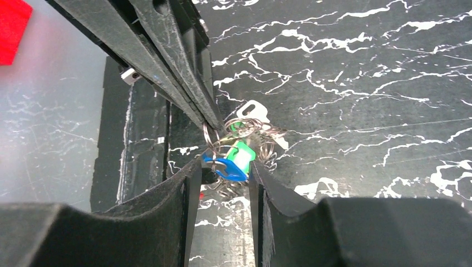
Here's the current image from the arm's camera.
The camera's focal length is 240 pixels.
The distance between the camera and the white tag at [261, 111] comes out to 12.7in.
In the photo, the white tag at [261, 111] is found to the right of the gripper.
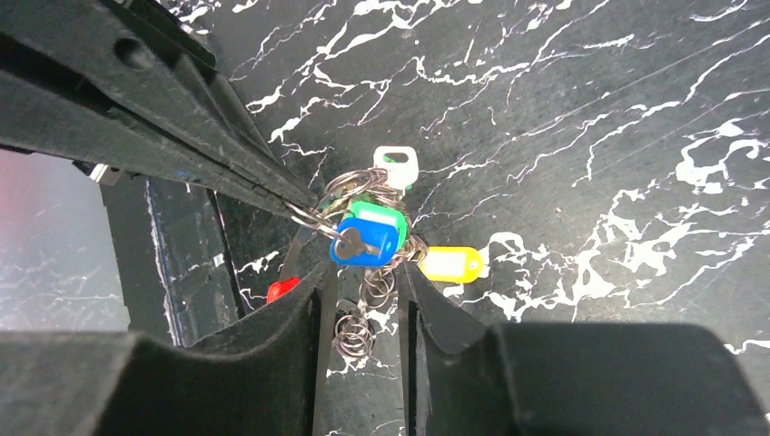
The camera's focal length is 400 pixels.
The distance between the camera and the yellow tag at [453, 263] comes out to 9.5in.
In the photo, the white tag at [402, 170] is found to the right of the gripper.
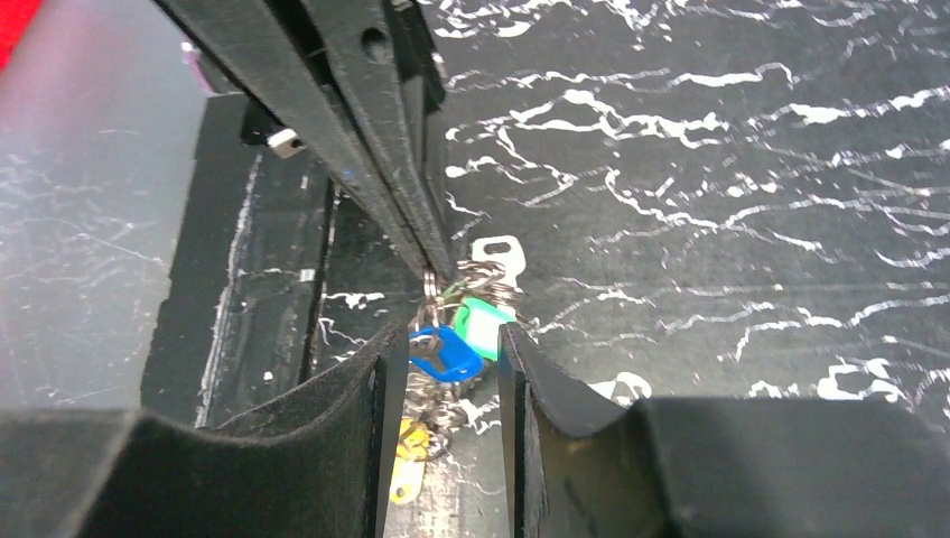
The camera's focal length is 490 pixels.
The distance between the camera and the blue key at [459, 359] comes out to 7.2in.
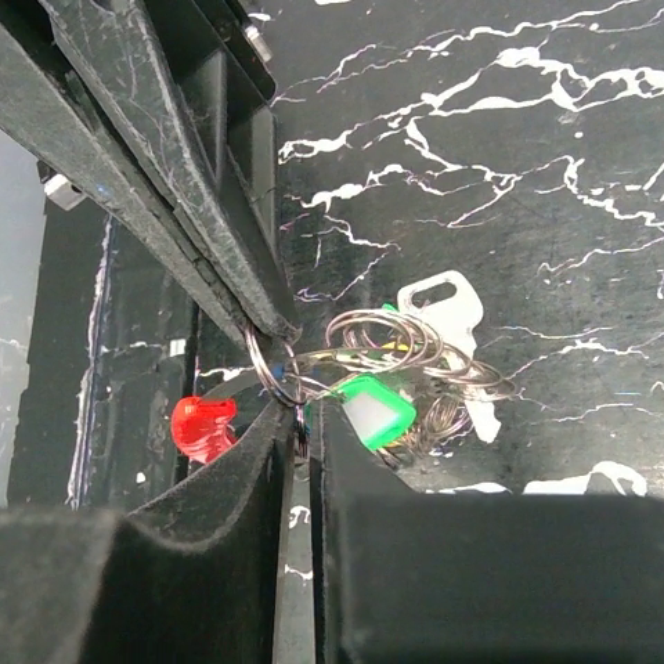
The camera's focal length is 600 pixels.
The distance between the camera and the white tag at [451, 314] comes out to 11.3in.
